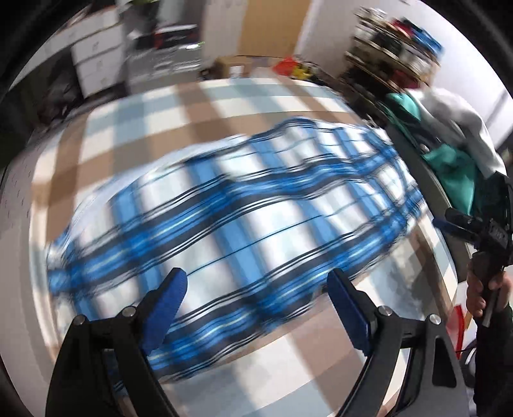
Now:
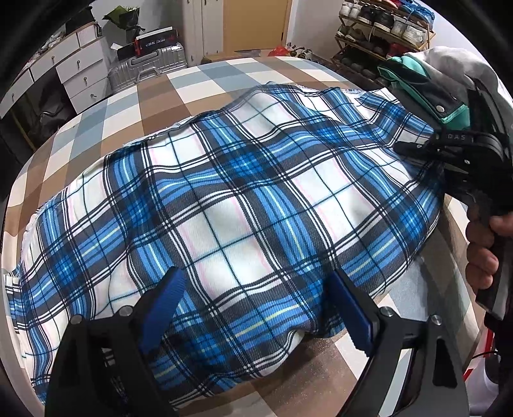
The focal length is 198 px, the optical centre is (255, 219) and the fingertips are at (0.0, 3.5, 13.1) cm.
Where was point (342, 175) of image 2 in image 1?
[345, 198]
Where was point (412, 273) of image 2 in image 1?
[383, 266]
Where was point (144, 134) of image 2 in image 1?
[190, 140]
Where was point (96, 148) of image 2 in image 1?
[140, 141]
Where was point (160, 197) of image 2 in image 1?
[234, 194]
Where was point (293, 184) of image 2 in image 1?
[315, 202]
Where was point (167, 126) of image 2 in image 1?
[218, 139]
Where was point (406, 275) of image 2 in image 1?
[379, 266]
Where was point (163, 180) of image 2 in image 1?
[235, 184]
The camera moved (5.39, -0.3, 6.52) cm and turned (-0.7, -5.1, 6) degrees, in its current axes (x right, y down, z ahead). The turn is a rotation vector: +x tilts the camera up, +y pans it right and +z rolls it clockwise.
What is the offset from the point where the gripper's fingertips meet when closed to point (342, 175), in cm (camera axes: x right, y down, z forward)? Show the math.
Same point in image 1: (345, 198)
Lens distortion: too large to triangulate
Depth by eye: about 13.6 cm
Right of the camera: about 6.5 cm
Down from the camera: about -3.3 cm
Offset = (right, down, depth) - fingertips = (6.5, -3.3, 13.6) - (0.0, 3.5, 13.1) = (6.5, -6.8, 0.5) cm
Between the fingers? no
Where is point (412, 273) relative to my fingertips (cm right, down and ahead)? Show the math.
Same point in image 1: (383, 266)
Lens distortion: too large to triangulate
Depth by eye: about 14.3 cm
Right of the camera: about 15.2 cm
Down from the camera: about 5.3 cm
Offset = (right, down, depth) - fingertips = (15.2, 5.3, 14.3) - (0.0, 3.5, 13.1) = (15.2, 1.8, 1.2) cm
Between the fingers? no
